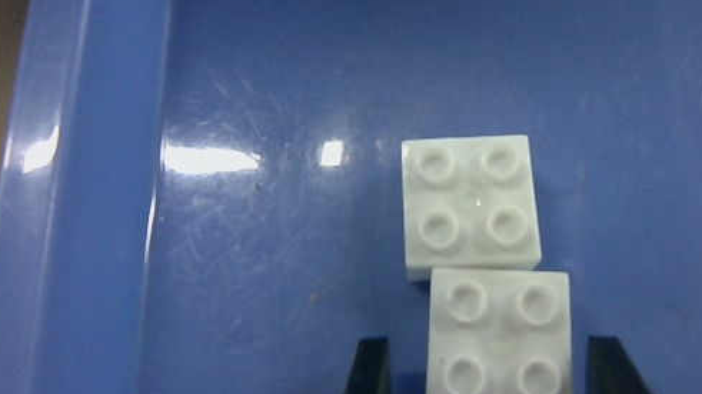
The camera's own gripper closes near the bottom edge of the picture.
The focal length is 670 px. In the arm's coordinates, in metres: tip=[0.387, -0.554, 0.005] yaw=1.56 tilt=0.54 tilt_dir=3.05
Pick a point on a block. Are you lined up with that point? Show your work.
Block: pixel (501, 351)
Spot straight below the gripper: (487, 376)
Gap right in the image ≈ 0.002 m
Gap up in the image ≈ 0.004 m
Image right, in the arm's axes = (cos(yaw), sin(yaw)) = (cos(1.56), sin(1.56)) = (0.011, 1.000)
Image up, in the arm's axes = (-sin(yaw), cos(yaw)) = (-1.000, 0.011)
Move = gap right × image right + gap up × image up = 0.002 × (0.011, 1.000) + 0.004 × (-1.000, 0.011) = (-0.004, 0.002) m
Target = tip + move = (0.387, -0.554) + (-0.004, 0.002) = (0.383, -0.552) m
Length of the move = √((-0.004)² + 0.002²) = 0.004 m
Lined up (within 0.02 m)? 0.004 < 0.02, so yes
